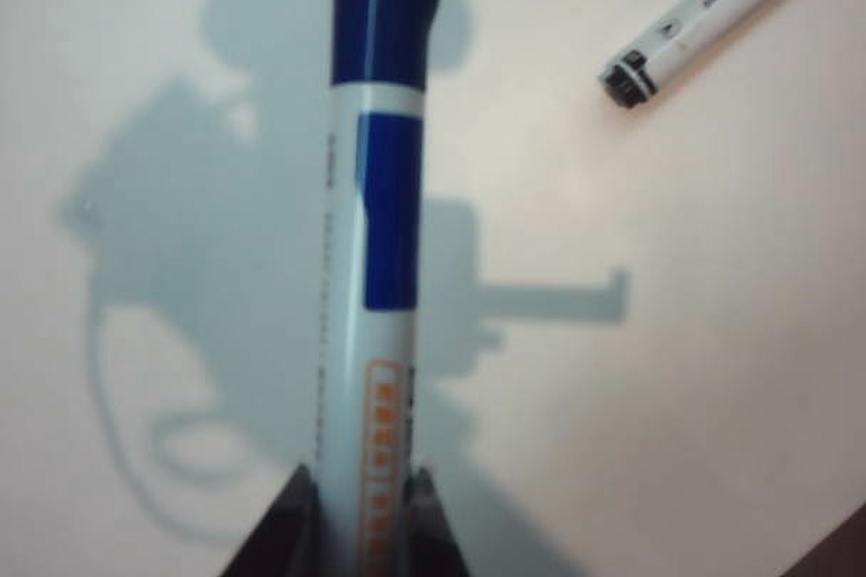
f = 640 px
Before approaching the blue marker at pixel 376,235, the arm must first move 3 millimeters right and 39 millimeters up.
